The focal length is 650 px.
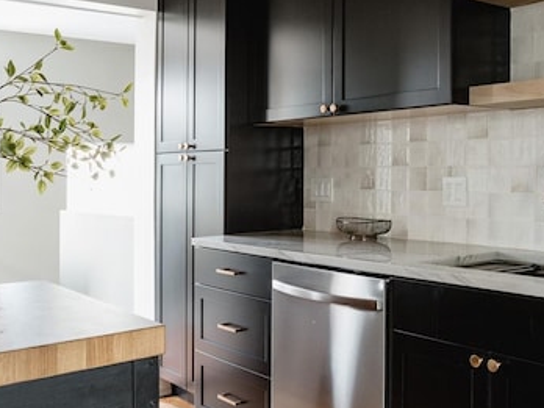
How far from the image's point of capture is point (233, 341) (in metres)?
2.86

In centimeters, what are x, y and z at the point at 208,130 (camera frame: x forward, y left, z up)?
(329, 31, 37)

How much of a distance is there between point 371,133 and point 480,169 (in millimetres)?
644

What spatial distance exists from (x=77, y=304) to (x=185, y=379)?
6.32 feet

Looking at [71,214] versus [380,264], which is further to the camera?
[71,214]

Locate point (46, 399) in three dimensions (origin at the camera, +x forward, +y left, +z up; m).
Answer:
(1.26, 0.41, -0.36)

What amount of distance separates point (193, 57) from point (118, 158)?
6.23 ft

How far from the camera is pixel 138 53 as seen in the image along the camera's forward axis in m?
4.00

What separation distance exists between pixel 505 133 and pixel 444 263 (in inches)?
24.5

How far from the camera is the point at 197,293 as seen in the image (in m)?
3.13

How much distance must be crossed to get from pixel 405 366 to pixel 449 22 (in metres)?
1.18

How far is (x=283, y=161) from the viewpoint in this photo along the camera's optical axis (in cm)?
338

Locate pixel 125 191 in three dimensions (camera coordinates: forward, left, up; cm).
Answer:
(555, 120, 11)

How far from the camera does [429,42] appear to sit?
230 centimetres

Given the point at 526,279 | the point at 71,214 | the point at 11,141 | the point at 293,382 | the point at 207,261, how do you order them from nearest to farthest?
1. the point at 11,141
2. the point at 526,279
3. the point at 293,382
4. the point at 207,261
5. the point at 71,214

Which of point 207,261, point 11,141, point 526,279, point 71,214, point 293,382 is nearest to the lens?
point 11,141

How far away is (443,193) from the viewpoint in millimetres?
2668

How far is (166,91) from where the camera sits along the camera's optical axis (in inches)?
144

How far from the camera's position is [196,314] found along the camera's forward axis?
3.16 meters

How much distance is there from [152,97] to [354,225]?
167cm

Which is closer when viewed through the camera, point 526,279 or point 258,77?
point 526,279

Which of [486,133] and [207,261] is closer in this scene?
[486,133]

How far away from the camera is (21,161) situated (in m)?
1.43
